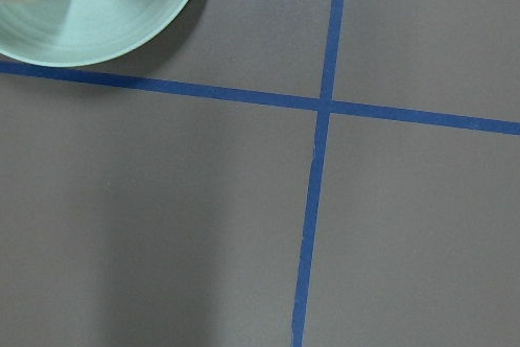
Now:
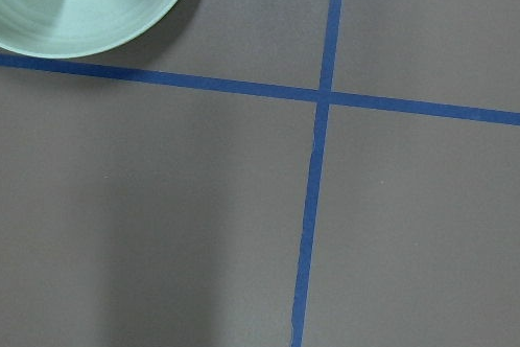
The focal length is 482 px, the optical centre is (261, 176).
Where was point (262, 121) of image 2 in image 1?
[263, 129]
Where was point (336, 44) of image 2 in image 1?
[337, 54]
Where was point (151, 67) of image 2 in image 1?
[155, 75]
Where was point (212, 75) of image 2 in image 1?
[214, 84]
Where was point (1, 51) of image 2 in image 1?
[5, 59]
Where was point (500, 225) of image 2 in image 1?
[498, 233]
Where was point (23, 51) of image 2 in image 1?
[27, 59]
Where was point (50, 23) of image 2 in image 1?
[54, 32]
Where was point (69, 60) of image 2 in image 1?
[73, 68]
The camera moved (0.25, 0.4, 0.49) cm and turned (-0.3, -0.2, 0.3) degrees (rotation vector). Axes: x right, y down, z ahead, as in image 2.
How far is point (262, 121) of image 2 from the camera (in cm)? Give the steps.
In image 1: (263, 129)
Lens distortion: small
Corrected for the turn = (263, 129) rotated by (0.3, 0.2, -0.3) degrees = (264, 126)
Shift in y = 126 − 121 = 5 px, too small to triangulate
Depth ≈ 39.0 cm
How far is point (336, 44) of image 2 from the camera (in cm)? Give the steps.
In image 1: (337, 54)
Lens distortion: small
Corrected for the turn = (337, 54) rotated by (0.3, 0.2, -0.3) degrees = (338, 51)
Shift in y = 51 − 44 = 7 px, too small to triangulate
Depth ≈ 39.0 cm
